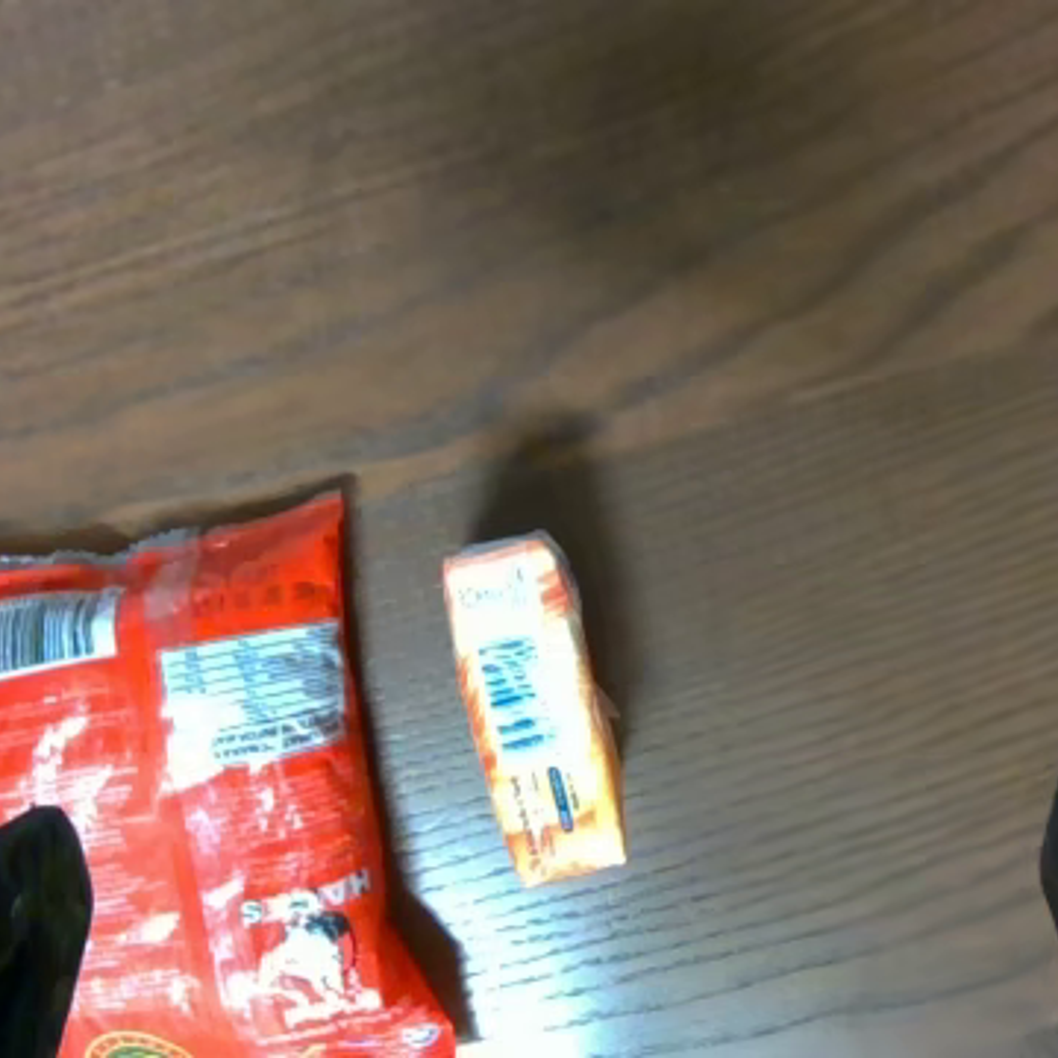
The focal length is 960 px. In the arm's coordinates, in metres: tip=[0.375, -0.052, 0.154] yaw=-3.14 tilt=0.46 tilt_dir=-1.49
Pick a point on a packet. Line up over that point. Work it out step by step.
Packet: pixel (527, 686)
Where the gripper would land: (561, 701)
Gap right in the image: about -0.008 m
Gap up in the image: about 0.004 m
Image right, in the arm's axes = (cos(yaw), sin(yaw)) = (cos(-3.14), sin(-3.14)) = (-1.000, -0.002)
Image up, in the arm's axes = (-sin(yaw), cos(yaw)) = (0.002, -1.000)
Move = gap right * image right + gap up * image up = -0.008 * (-1.000, -0.002) + 0.004 * (0.002, -1.000) = (0.008, -0.004) m
Target = tip + move = (0.375, -0.052) + (0.008, -0.004) = (0.383, -0.056) m
Length of the move = sqrt(0.008^2 + (-0.004)^2) = 0.009 m
Lined up to begin with (within 0.02 m)? 0.009 < 0.02, so yes
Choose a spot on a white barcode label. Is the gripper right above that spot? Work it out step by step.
White barcode label: pixel (30, 633)
Where the gripper would land: (561, 701)
Gap right in the image: about -0.132 m
Gap up in the image: about 0.011 m
Image right, in the arm's axes = (cos(yaw), sin(yaw)) = (cos(-3.14), sin(-3.14)) = (-1.000, -0.002)
Image up, in the arm's axes = (-sin(yaw), cos(yaw)) = (0.002, -1.000)
Move = gap right * image right + gap up * image up = -0.132 * (-1.000, -0.002) + 0.011 * (0.002, -1.000) = (0.132, -0.011) m
Target = tip + move = (0.375, -0.052) + (0.132, -0.011) = (0.507, -0.063) m
Length of the move = sqrt(0.132^2 + (-0.011)^2) = 0.132 m
Lined up (within 0.02 m)? 0.132 >= 0.02, so no
